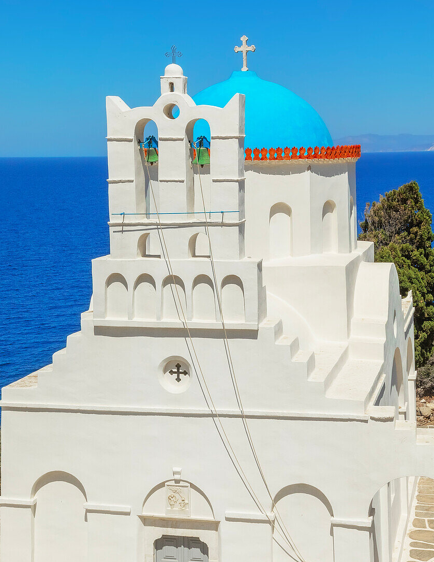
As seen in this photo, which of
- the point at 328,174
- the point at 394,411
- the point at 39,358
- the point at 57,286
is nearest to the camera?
the point at 394,411

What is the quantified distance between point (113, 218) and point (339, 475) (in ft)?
17.0

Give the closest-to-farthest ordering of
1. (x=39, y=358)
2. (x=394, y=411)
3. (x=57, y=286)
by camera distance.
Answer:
(x=394, y=411) < (x=39, y=358) < (x=57, y=286)

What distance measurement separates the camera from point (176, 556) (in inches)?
468

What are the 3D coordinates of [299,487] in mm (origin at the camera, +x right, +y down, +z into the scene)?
(1258, 3129, 11289)

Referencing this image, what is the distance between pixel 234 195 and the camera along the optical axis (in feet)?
36.9

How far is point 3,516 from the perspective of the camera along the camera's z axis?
12.1 meters

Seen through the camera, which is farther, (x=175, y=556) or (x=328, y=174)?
(x=328, y=174)

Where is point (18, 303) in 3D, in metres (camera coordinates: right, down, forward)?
(-14.55, 1.67, 54.39)

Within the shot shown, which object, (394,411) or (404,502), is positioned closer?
(394,411)

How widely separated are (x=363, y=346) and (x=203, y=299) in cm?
375

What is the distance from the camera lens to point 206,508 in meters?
11.6

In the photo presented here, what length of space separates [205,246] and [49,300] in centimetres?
4298

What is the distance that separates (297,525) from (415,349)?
16958mm

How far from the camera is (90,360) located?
461 inches

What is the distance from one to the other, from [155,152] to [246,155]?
277 cm

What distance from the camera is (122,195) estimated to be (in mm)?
11538

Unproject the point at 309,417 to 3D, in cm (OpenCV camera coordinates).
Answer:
(138, 203, 1107)

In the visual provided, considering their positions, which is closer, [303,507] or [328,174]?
[303,507]

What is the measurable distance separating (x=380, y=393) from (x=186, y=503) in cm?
371

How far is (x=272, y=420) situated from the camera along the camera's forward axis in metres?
11.2

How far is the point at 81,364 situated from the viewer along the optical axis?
11.7 m

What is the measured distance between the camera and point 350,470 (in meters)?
11.0
